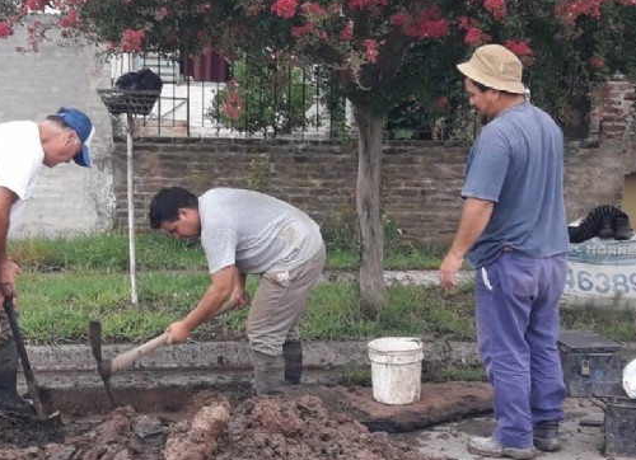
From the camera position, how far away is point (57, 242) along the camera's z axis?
9.99 m

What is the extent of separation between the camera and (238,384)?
6415 mm

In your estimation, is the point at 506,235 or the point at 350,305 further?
the point at 350,305

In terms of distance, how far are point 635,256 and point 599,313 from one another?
0.52m

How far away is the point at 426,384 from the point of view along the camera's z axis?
6.49 m

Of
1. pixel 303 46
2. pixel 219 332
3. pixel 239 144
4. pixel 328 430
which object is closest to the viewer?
pixel 328 430

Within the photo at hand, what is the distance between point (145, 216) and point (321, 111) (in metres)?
2.15

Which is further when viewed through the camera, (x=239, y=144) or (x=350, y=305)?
(x=239, y=144)

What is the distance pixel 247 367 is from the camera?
22.6ft

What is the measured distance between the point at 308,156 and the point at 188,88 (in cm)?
143

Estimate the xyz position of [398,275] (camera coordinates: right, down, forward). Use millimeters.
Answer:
(748, 420, 9489)

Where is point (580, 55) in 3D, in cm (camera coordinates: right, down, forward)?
(165, -110, 652)

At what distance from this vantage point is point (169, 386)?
6.34 metres

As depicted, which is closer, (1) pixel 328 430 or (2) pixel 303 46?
(1) pixel 328 430

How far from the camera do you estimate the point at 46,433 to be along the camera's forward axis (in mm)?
5343

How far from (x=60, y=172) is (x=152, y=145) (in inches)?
39.8

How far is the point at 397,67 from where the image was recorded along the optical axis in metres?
7.09

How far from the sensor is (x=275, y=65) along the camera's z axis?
24.9 feet

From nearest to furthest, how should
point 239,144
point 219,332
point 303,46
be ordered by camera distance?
point 303,46 < point 219,332 < point 239,144

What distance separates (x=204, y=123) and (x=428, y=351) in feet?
14.7

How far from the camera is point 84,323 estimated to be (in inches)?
280

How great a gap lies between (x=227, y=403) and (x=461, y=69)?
80.6 inches

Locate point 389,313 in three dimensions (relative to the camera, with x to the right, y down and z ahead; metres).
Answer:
(0.53, 0.62, 7.60)
